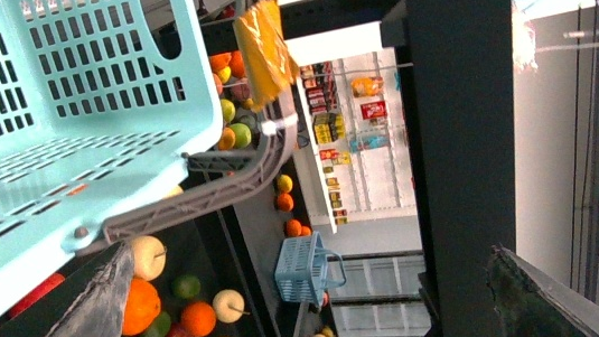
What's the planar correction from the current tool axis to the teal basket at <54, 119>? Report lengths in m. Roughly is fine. 0.24 m to the left / 0.13 m down.
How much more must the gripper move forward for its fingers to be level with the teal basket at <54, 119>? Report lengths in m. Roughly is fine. 0.35 m.
